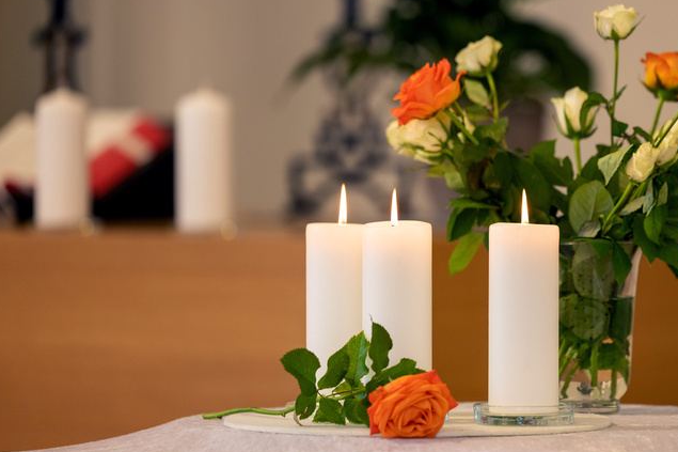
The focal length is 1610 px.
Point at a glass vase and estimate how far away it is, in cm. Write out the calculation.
Pixel: (595, 326)
Endpoints: (595, 411), (597, 245)
Size in the image = sqrt((597 - 595)**2 + (411 - 245)**2) = 166 px
Actual size ~ 16.9 cm
Distance from the camera = focal length * actual size / size in the image = 1610 * 16.9 / 166 = 163.9 cm
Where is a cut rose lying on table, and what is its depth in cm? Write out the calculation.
Pixel: (360, 396)
Endpoints: (204, 414), (456, 403)
Size in the image = sqrt((456 - 204)**2 + (414 - 403)**2) = 252 px
Actual size ~ 23.5 cm
Distance from the camera = focal length * actual size / size in the image = 1610 * 23.5 / 252 = 150.1 cm
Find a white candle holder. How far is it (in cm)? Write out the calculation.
Pixel: (524, 416)
Endpoints: (473, 415), (574, 416)
Size in the image = sqrt((574 - 473)**2 + (416 - 415)**2) = 101 px
Actual size ~ 9.6 cm
Distance from the camera = focal length * actual size / size in the image = 1610 * 9.6 / 101 = 153.0 cm
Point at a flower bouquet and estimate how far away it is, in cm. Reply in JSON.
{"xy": [595, 188], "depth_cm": 158.8}
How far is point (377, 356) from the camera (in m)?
1.495
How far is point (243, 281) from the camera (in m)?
2.318
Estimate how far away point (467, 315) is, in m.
2.216
